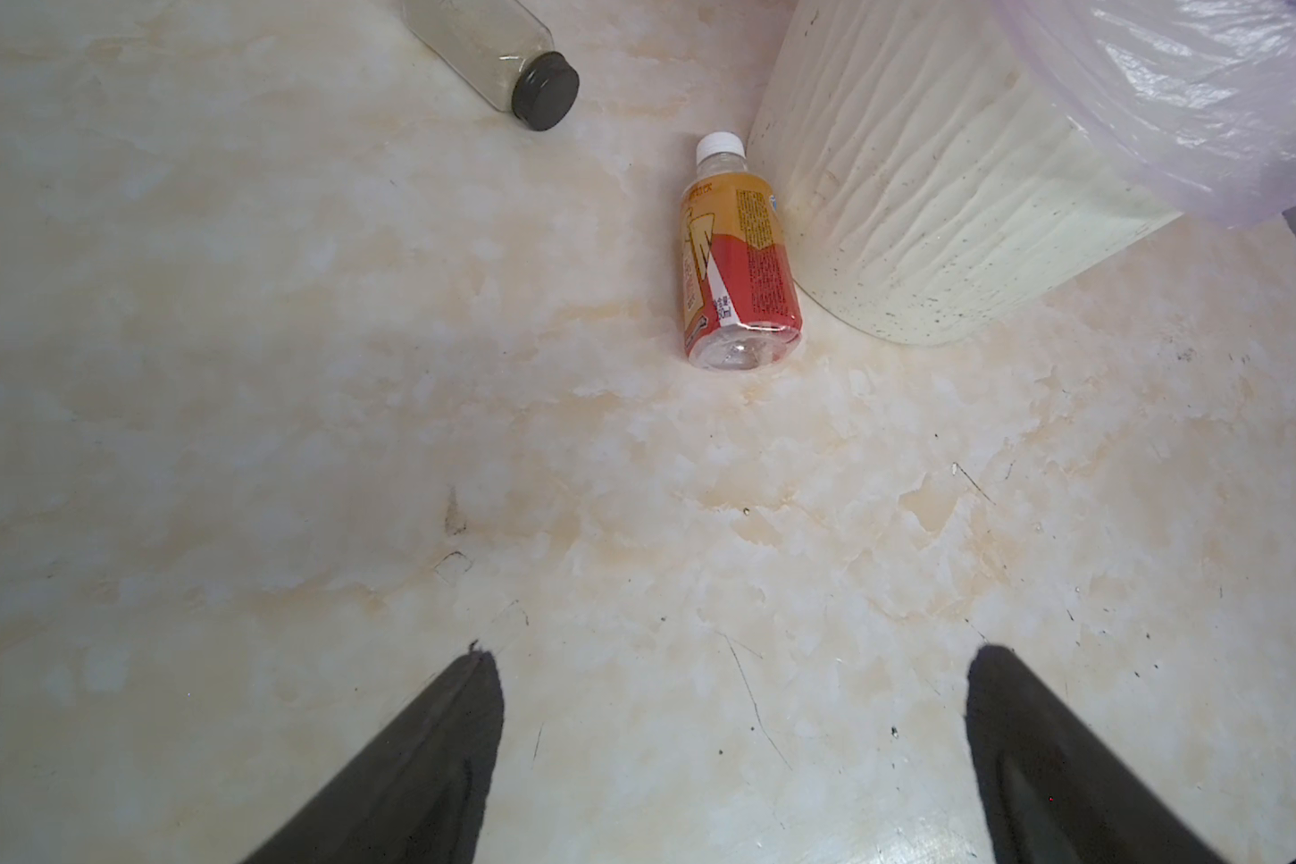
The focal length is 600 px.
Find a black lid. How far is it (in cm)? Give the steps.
Pixel: (543, 94)
Endpoints: (518, 117), (570, 65)
Size in pixels = √((570 - 518)² + (117 - 65)²) = 74 px
True size ≈ 4.1 cm
Depth = focal length · true size / size in pixels = 600 · 4.1 / 74 = 33.2 cm
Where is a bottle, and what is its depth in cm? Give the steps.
Pixel: (465, 16)
Endpoints: (453, 69), (516, 1)
Size in pixels = √((516 - 453)² + (69 - 1)²) = 93 px
True size ≈ 5.2 cm
Depth = focal length · true size / size in pixels = 600 · 5.2 / 93 = 33.5 cm
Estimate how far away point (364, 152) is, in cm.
32.4
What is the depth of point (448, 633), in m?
0.253
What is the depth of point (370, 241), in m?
0.306
